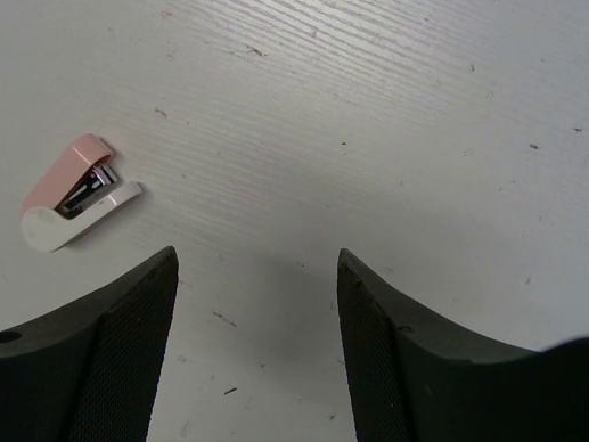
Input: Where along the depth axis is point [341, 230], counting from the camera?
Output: Around 25.0 centimetres
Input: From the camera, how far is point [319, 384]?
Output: Around 27.7 centimetres
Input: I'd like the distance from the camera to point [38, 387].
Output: Around 6.1 centimetres
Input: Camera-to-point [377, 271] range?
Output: Around 25.5 centimetres
